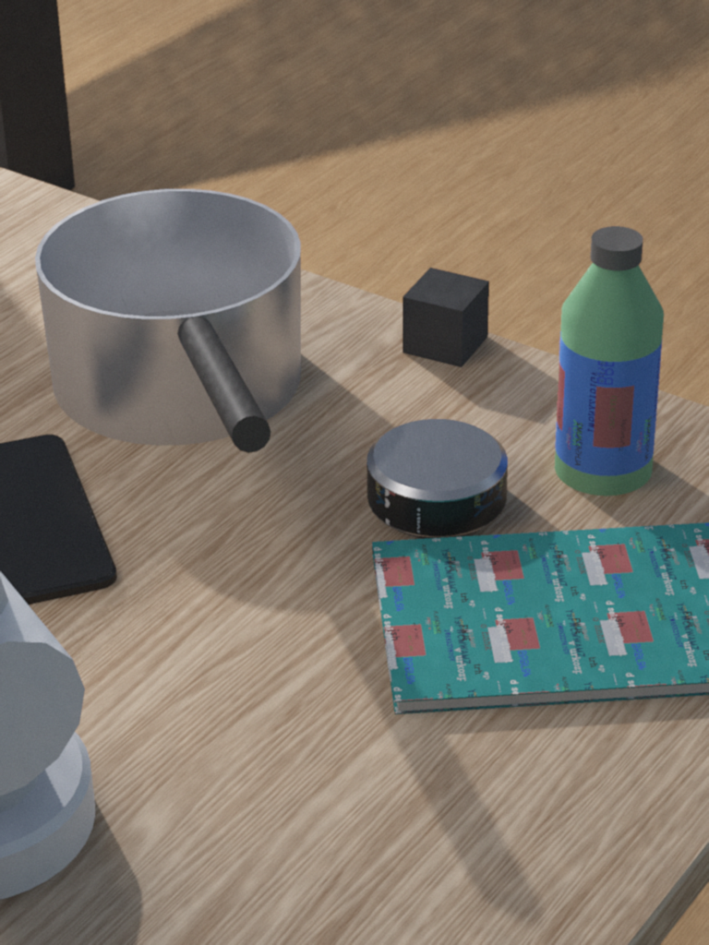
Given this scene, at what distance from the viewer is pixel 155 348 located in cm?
135.9

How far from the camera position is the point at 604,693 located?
1193 millimetres

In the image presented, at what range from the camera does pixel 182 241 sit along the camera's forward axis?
1503 mm

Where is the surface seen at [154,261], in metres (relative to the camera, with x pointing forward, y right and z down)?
(1.510, -0.137, -0.144)

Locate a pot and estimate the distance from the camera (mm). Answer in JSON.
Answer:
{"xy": [170, 277], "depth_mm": 1518}

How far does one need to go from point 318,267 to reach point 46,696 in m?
2.232

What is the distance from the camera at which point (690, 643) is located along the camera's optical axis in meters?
1.219

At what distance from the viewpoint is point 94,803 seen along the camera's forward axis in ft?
3.693

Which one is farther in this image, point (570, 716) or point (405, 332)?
point (405, 332)

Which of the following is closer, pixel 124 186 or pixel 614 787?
pixel 614 787

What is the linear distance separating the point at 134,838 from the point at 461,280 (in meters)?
0.517

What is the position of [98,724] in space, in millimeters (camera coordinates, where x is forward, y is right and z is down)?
(1184, -137, 135)

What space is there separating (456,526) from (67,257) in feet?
1.122

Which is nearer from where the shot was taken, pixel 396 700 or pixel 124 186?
pixel 396 700

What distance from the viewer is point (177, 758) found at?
1162 millimetres

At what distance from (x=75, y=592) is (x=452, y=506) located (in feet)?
0.741

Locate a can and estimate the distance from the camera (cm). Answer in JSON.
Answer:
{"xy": [437, 478], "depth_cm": 130.7}

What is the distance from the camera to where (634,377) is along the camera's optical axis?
130.4 centimetres

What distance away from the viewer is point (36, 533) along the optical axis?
1313mm
